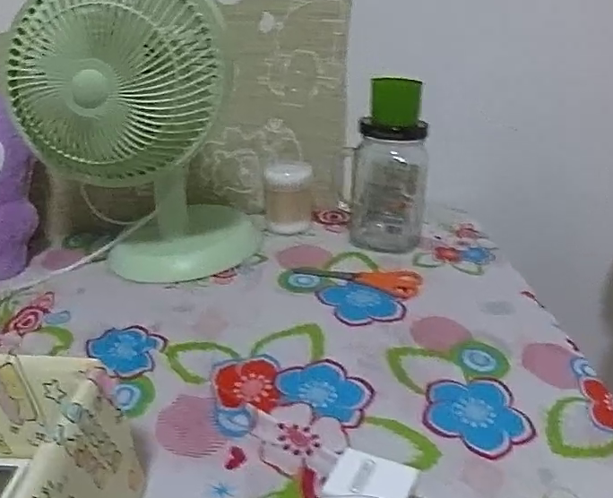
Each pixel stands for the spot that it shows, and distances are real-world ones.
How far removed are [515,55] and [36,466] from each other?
2.263 ft

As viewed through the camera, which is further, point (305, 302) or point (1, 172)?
point (1, 172)

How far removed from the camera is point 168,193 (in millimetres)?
577

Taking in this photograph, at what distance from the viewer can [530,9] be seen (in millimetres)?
632

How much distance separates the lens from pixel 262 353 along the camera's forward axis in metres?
0.44

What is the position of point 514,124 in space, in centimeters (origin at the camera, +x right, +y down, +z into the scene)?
(27.1, -18.1, 70.0)

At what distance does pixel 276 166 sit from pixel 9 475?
1.516ft

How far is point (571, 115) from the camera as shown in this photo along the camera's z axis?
0.70 meters

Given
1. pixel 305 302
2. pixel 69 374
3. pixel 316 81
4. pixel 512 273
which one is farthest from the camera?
pixel 316 81

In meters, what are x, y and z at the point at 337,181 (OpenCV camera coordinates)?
(0.039, -0.089, 0.717)

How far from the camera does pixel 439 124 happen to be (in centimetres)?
69.7

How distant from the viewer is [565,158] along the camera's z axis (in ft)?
2.37

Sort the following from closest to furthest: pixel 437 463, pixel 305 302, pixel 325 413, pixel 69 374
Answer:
pixel 69 374 < pixel 437 463 < pixel 325 413 < pixel 305 302

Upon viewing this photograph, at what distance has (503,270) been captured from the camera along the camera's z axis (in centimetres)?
57.2

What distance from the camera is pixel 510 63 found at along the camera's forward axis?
2.177ft

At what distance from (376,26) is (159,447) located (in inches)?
21.04

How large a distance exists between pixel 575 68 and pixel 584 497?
1.934 ft

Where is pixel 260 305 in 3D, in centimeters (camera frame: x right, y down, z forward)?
(-4.2, 5.1, 50.3)

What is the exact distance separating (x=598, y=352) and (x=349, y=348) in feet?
2.15

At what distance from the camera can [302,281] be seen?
54.2 centimetres

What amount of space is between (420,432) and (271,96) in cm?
46.0

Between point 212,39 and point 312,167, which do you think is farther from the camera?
point 312,167

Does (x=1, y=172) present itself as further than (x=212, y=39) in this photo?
Yes
